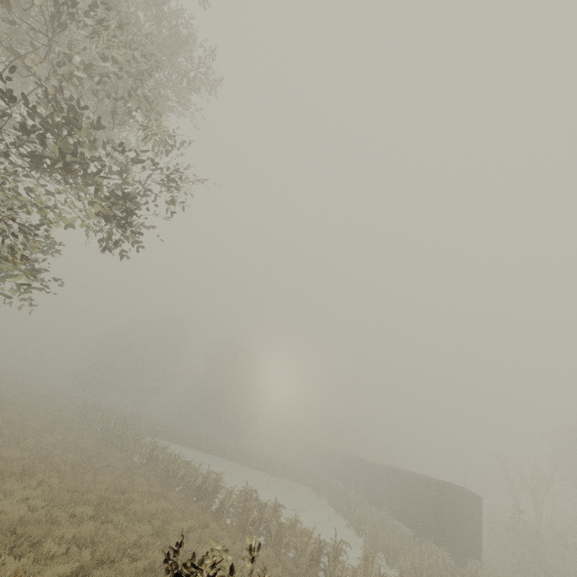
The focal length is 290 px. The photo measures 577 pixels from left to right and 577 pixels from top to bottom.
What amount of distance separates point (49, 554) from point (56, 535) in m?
0.61

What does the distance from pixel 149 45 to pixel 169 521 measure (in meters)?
18.0

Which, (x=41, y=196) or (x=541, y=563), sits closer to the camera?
(x=41, y=196)

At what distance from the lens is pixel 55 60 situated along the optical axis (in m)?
8.71

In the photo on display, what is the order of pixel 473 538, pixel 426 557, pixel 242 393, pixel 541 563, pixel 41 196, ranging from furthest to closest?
pixel 242 393 → pixel 541 563 → pixel 473 538 → pixel 426 557 → pixel 41 196

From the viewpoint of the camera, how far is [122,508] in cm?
1248

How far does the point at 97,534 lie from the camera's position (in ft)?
29.1

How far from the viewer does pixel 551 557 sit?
21891 mm

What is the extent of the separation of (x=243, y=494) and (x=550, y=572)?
78.0ft

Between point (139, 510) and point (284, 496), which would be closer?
point (139, 510)

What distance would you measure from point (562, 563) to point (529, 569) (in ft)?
7.78

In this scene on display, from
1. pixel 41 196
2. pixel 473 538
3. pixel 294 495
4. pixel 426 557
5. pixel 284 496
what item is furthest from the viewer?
pixel 294 495

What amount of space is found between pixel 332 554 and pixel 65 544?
402 inches

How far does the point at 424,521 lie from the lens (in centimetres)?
2075

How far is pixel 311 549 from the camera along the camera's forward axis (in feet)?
40.7

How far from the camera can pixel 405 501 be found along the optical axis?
23.8 m

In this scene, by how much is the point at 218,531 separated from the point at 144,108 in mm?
15910

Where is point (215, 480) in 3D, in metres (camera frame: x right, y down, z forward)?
(-4.51, 11.91, 17.94)

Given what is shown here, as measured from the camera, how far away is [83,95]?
9.16 meters

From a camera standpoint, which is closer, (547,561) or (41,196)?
(41,196)
